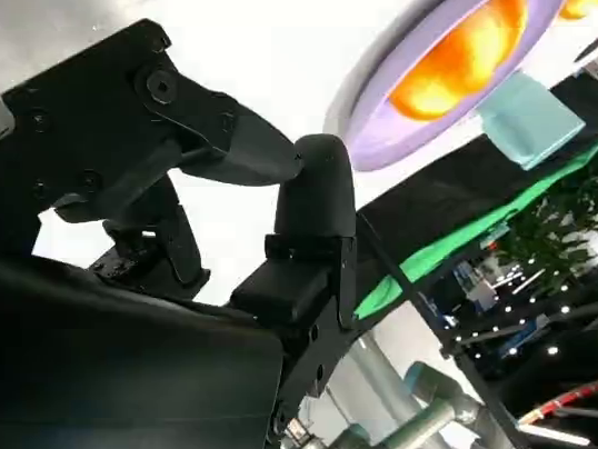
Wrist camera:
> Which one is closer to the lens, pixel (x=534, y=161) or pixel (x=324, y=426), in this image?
Pixel (x=534, y=161) is in front.
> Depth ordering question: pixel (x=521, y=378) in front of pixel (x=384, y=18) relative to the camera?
No.
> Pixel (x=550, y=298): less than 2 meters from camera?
No.
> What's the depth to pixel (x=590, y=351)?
Roughly 4.62 meters from the viewpoint.
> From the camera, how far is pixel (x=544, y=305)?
Estimated at 4.84 meters.
